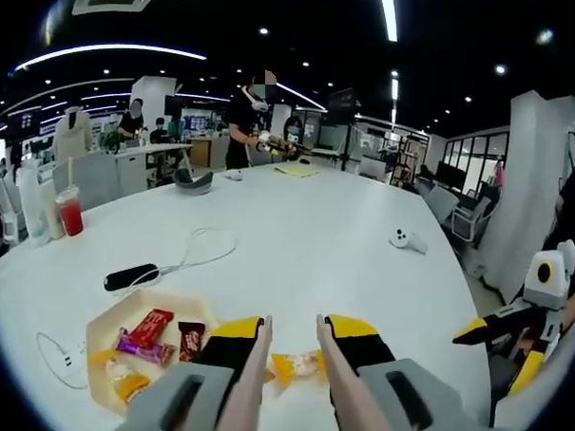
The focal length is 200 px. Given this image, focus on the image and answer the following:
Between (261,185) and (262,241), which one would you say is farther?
(261,185)

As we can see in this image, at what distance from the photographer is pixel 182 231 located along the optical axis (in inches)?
18.16

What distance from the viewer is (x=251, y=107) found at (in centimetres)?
128.2

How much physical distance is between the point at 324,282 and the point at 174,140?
3.77 meters

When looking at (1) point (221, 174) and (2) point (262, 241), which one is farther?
(1) point (221, 174)

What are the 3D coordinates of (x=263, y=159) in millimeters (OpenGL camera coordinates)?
(-175, 417, -1432)

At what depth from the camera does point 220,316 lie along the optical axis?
0.26m

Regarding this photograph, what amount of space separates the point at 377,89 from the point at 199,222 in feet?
17.54

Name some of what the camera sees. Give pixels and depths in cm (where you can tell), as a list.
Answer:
- orange snack packet [298, 366]: 18.2 cm
- white cable [174, 269]
- white controller [403, 240]: 52.0 cm
- red drink cup [68, 212]
- pale hexagonal paper tray [102, 323]
- white charger [61, 354]

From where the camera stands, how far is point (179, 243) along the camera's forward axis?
41.1 centimetres

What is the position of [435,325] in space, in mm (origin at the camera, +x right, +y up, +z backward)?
(280, -203, -258)

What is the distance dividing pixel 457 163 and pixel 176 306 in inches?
260.25

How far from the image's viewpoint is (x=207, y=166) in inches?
164.94

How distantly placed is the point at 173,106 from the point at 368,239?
374.0 centimetres

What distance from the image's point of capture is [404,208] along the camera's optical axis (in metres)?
0.94

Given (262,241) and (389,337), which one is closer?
(389,337)

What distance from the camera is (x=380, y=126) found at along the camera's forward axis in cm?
532.2

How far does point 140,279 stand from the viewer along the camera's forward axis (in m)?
0.27
